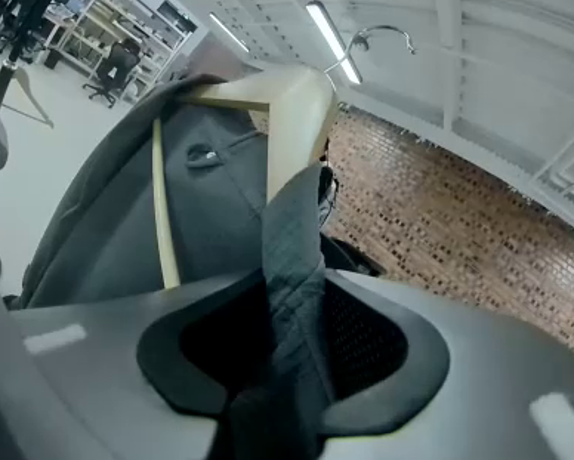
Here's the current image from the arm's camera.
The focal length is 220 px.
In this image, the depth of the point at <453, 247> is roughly 2032 mm.
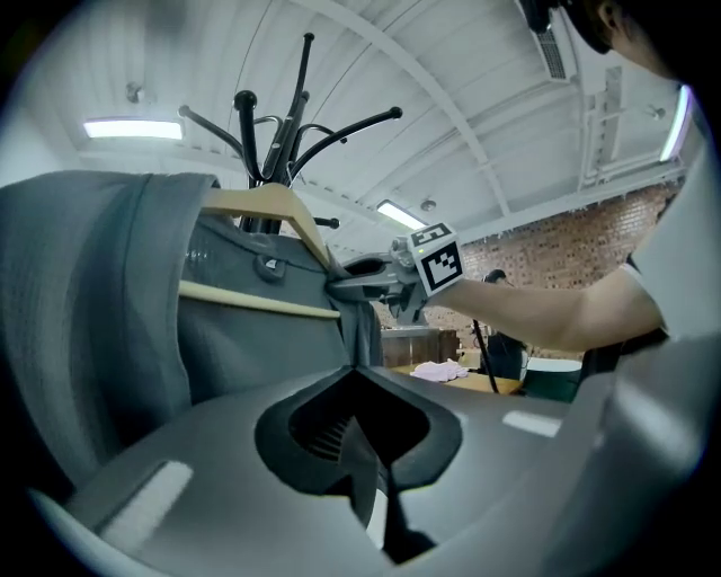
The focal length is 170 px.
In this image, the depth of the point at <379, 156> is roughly 1562 mm.
